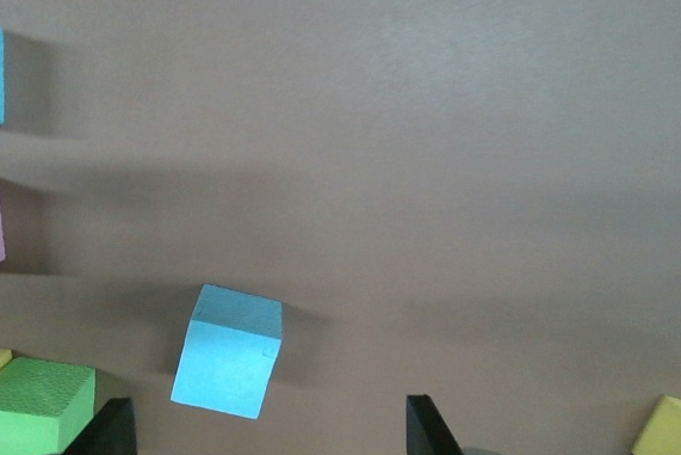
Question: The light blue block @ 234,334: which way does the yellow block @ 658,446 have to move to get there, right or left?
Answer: Left

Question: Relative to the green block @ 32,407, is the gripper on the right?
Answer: Yes

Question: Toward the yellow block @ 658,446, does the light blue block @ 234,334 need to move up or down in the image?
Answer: Down

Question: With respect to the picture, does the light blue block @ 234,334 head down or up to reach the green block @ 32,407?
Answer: Down

